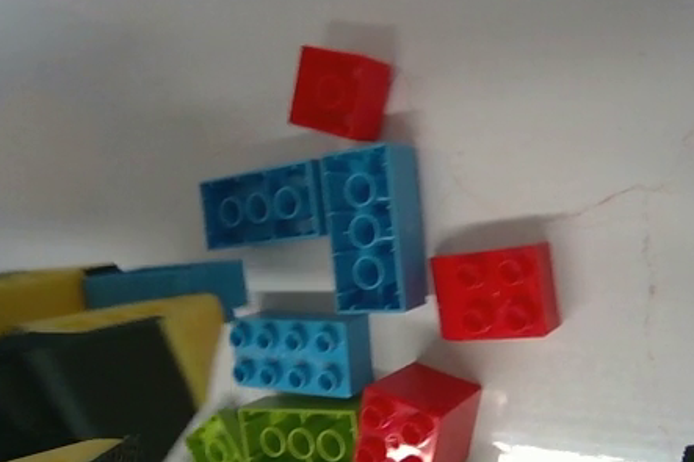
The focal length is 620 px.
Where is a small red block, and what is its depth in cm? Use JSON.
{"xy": [415, 425], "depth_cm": 21.0}
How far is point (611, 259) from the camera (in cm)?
21.3
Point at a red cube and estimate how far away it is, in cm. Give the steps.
Position in the image: (340, 91)
Endpoints: (295, 84), (386, 103)
Size in the image = sqrt((386 - 295)**2 + (103 - 84)**2) = 93 px
Real size ~ 3.7 cm
Depth = focal length * real size / size in the image = 620 * 3.7 / 93 = 24.7 cm
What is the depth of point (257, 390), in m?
0.300
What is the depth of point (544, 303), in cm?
21.0
